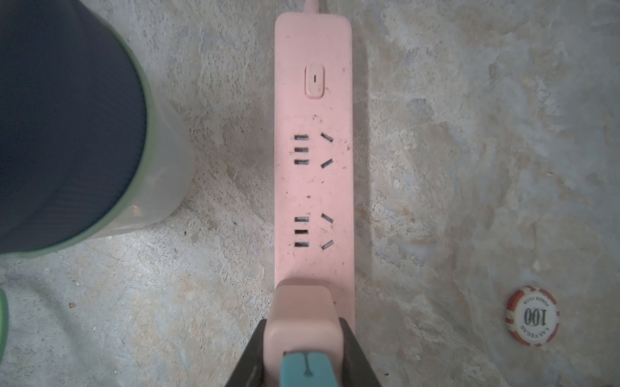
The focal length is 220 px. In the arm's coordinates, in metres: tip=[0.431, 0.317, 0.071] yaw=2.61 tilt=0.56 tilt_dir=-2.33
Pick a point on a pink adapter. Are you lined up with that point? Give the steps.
Pink adapter: at (302, 311)
Where the gripper would land: (301, 329)
Offset right in the picture ~ -0.002 m
Offset up in the picture ~ 0.014 m
Picture right, in the arm's axes = (cos(yaw), sin(yaw)) = (cos(2.61), sin(2.61)) = (-0.862, 0.507)
Picture up, in the arm's axes = (-sin(yaw), cos(yaw)) = (-0.507, -0.862)
Move = offset right * picture right + offset up * picture up = -0.002 * (-0.862, 0.507) + 0.014 * (-0.507, -0.862) = (-0.005, -0.013) m
New position = tip + move = (0.431, 0.317) + (-0.005, -0.013) = (0.426, 0.304) m
Distance to move = sqrt((-0.005)**2 + (-0.013)**2) = 0.014 m
Lined up (within 0.02 m)? 0.014 < 0.02, so yes
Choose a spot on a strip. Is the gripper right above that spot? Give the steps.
Strip: at (313, 187)
Where the gripper would land: (301, 329)
Offset right in the picture ~ 0.010 m
Offset up in the picture ~ 0.063 m
Picture right, in the arm's axes = (cos(yaw), sin(yaw)) = (cos(2.61), sin(2.61)) = (-0.862, 0.507)
Picture up, in the arm's axes = (-sin(yaw), cos(yaw)) = (-0.507, -0.862)
Move = offset right * picture right + offset up * picture up = 0.010 * (-0.862, 0.507) + 0.063 * (-0.507, -0.862) = (-0.041, -0.049) m
New position = tip + move = (0.431, 0.317) + (-0.041, -0.049) = (0.390, 0.268) m
Distance to move = sqrt((-0.041)**2 + (-0.049)**2) = 0.064 m
Lined up (within 0.02 m)? 0.064 >= 0.02, so no
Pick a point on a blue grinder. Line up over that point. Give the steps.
Blue grinder: at (67, 128)
Where the gripper would land: (301, 329)
Offset right in the picture ~ -0.065 m
Offset up in the picture ~ 0.066 m
Picture right, in the arm's axes = (cos(yaw), sin(yaw)) = (cos(2.61), sin(2.61)) = (-0.862, 0.507)
Picture up, in the arm's axes = (-sin(yaw), cos(yaw)) = (-0.507, -0.862)
Move = offset right * picture right + offset up * picture up = -0.065 * (-0.862, 0.507) + 0.066 * (-0.507, -0.862) = (0.023, -0.090) m
New position = tip + move = (0.431, 0.317) + (0.023, -0.090) = (0.454, 0.227) m
Distance to move = sqrt(0.023**2 + (-0.090)**2) = 0.093 m
Lined up before the move (within 0.02 m)? 0.093 >= 0.02, so no
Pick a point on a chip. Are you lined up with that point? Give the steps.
Chip: at (532, 316)
Where the gripper would land: (301, 329)
Offset right in the picture ~ 0.179 m
Offset up in the picture ~ -0.019 m, after correcting for the viewing angle (in raw pixels, the point is above the landing spot)
Picture right, in the arm's axes = (cos(yaw), sin(yaw)) = (cos(2.61), sin(2.61)) = (-0.862, 0.507)
Picture up, in the arm's axes = (-sin(yaw), cos(yaw)) = (-0.507, -0.862)
Move = offset right * picture right + offset up * picture up = 0.179 * (-0.862, 0.507) + (-0.019) * (-0.507, -0.862) = (-0.145, 0.107) m
New position = tip + move = (0.431, 0.317) + (-0.145, 0.107) = (0.286, 0.424) m
Distance to move = sqrt((-0.145)**2 + 0.107**2) = 0.180 m
Lined up (within 0.02 m)? 0.180 >= 0.02, so no
